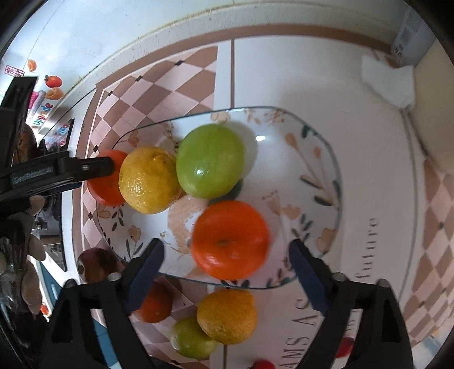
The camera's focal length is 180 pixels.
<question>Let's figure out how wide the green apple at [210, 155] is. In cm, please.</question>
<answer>5.1</answer>
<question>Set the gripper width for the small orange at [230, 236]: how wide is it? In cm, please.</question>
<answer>5.5</answer>
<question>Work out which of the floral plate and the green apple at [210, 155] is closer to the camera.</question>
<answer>green apple</answer>
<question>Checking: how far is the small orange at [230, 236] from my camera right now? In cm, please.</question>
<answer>11.2</answer>
